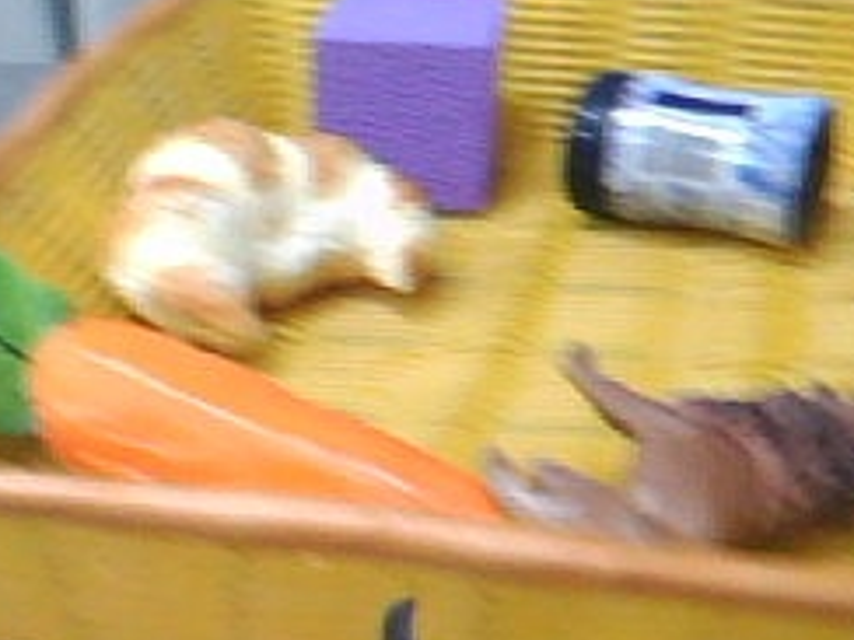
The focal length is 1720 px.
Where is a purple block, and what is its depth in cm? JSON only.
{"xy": [404, 54], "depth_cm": 55.6}
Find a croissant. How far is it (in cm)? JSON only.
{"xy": [243, 218], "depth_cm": 50.4}
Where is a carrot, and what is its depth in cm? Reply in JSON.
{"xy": [131, 403], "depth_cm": 40.1}
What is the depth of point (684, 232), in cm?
56.3
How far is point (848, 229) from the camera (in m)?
0.561
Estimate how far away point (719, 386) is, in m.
0.482
